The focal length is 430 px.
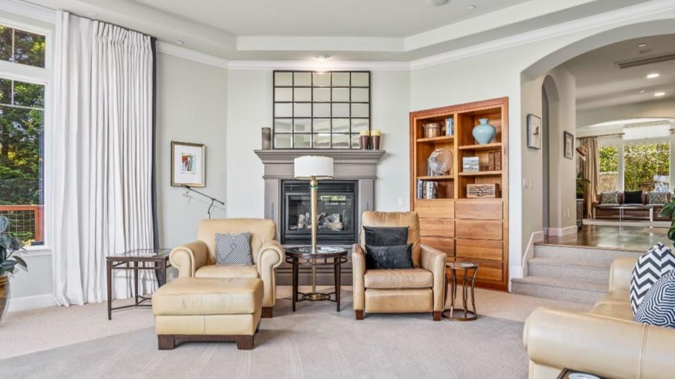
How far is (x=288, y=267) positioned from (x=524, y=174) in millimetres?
3101

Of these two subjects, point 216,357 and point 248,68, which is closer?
point 216,357

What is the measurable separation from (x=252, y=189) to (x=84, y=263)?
2.21 meters

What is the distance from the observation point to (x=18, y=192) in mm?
4217

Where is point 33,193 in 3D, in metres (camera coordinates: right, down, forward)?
(-3.12, 0.04, 4.32)

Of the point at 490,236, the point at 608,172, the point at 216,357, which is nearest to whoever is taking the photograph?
the point at 216,357

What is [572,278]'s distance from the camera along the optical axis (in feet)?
16.5

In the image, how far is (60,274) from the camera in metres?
4.23

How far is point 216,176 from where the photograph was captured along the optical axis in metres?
5.75

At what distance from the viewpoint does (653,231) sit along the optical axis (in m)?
8.51

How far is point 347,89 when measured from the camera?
19.5ft

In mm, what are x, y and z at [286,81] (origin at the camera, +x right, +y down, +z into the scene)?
(-701, -1472, 5905)

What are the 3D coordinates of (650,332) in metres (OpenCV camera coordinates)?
(1.07, 0.49, 1.52)

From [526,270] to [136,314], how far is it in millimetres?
4362

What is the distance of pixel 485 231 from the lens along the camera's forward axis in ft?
17.5

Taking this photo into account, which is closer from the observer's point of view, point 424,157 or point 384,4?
point 384,4

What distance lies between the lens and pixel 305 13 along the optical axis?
4805 mm

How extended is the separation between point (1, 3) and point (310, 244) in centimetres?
411

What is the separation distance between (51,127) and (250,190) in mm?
2402

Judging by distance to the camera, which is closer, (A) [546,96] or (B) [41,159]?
(B) [41,159]

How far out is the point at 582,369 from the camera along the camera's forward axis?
1576mm

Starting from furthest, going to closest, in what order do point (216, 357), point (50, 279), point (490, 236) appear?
point (490, 236)
point (50, 279)
point (216, 357)

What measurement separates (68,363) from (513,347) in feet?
10.1
